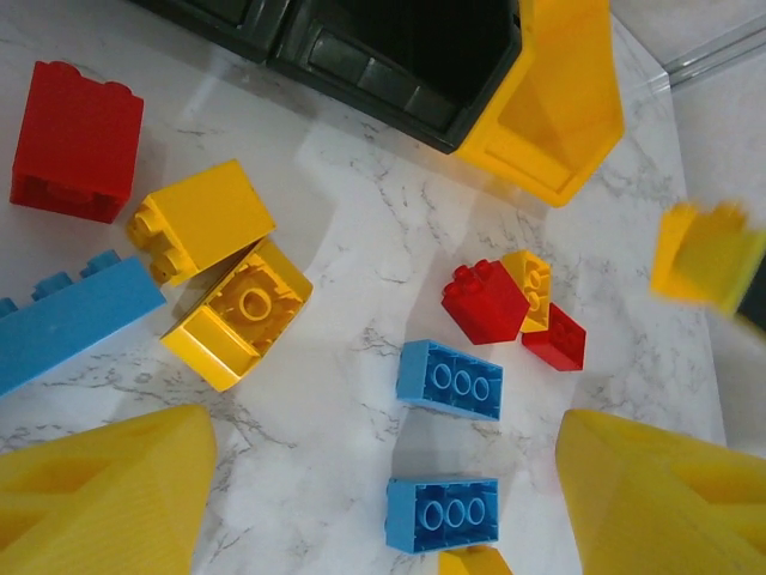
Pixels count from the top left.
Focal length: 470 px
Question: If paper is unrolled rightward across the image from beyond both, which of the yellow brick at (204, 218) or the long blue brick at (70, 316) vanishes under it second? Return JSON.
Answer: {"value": "the yellow brick"}

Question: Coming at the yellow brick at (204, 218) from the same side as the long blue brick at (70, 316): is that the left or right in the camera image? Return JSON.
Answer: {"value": "left"}

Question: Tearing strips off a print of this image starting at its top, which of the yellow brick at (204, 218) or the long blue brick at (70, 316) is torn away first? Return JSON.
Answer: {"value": "the yellow brick"}

